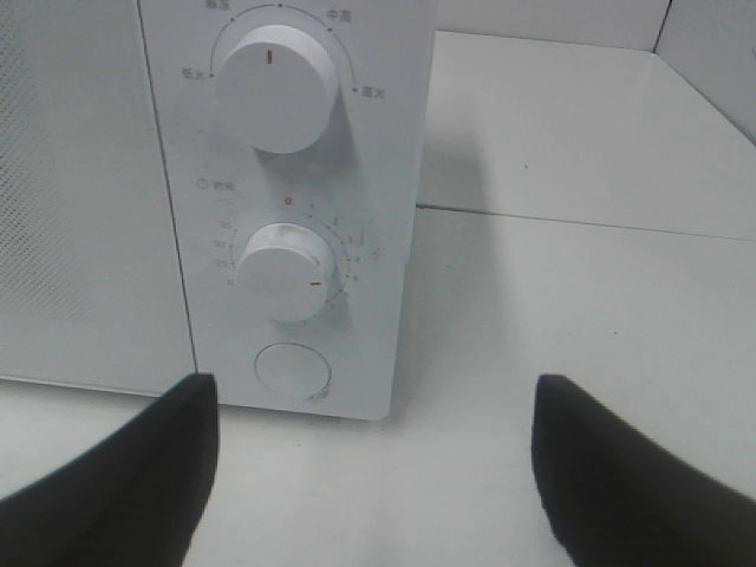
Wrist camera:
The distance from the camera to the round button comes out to 27.8 cm.
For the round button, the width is 3.6 cm.
